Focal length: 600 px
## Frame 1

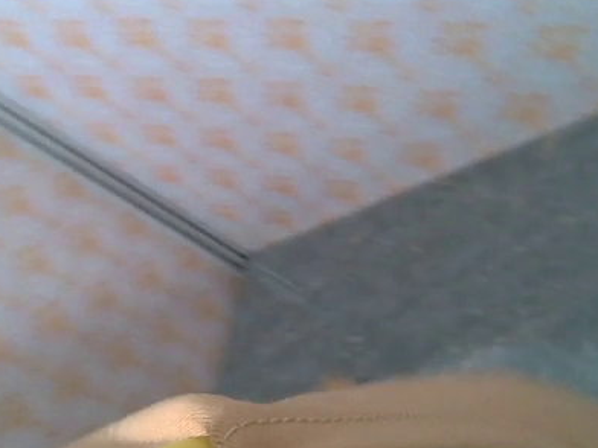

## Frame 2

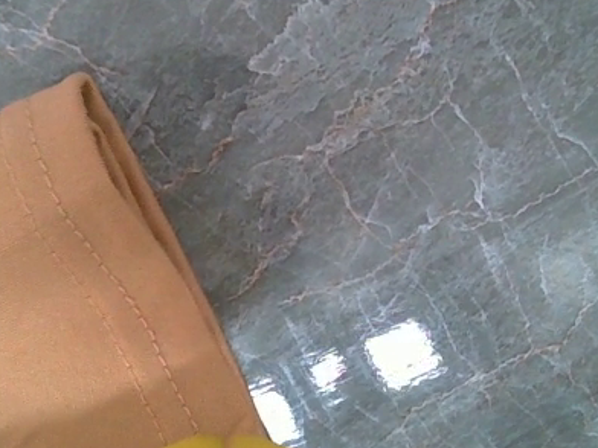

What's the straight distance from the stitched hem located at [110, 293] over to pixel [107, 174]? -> 2.5cm
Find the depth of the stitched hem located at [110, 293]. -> 12.0cm
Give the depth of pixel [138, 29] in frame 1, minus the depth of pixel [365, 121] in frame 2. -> 58.7cm
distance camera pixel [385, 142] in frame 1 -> 80.3cm
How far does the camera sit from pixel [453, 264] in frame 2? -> 14.0cm
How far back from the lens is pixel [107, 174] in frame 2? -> 11.5cm
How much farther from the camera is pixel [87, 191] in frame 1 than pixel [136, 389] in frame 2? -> 82.5cm
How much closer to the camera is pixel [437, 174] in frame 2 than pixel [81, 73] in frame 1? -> 66.0cm
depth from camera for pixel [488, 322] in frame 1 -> 64.3cm
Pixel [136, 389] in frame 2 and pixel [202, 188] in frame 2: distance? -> 4.5cm
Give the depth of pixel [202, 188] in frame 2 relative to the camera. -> 12.5cm
